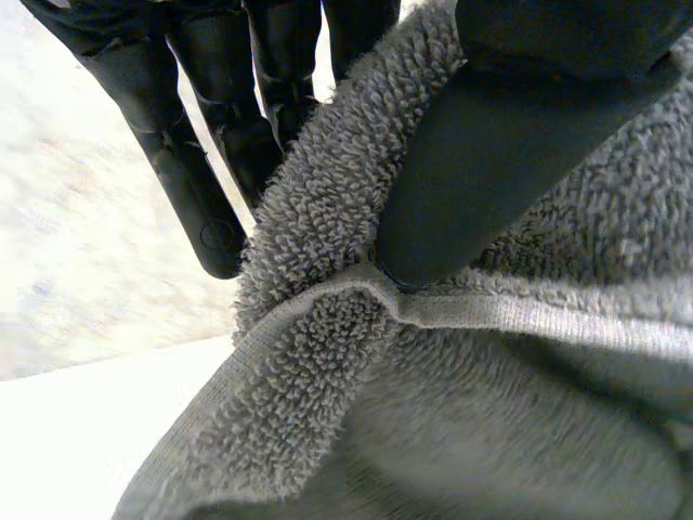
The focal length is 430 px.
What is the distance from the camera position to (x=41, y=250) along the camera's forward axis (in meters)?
0.47

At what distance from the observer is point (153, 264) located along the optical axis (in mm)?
526

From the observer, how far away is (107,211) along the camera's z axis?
495mm

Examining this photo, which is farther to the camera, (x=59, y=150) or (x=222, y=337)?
(x=222, y=337)

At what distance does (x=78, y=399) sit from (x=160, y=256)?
0.599 ft

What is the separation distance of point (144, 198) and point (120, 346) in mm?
185

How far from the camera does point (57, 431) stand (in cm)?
37.5

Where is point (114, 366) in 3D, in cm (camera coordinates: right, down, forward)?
(-27.6, 12.2, 49.9)

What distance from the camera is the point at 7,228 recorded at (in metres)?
0.46

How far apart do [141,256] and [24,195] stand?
0.13m

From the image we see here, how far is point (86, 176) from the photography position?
480 millimetres

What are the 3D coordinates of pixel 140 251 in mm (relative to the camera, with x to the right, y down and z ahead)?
(-253, -14, 517)

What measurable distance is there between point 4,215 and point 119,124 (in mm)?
156

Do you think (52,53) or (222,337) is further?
(222,337)

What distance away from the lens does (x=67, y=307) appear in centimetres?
49.2

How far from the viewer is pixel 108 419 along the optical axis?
39.3 cm

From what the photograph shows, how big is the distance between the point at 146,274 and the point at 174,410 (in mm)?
190

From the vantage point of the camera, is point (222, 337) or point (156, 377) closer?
point (156, 377)

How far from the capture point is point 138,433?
376 mm

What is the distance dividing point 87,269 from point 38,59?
22.9 centimetres

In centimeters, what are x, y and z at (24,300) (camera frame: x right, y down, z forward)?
(-36.3, 4.2, 47.3)
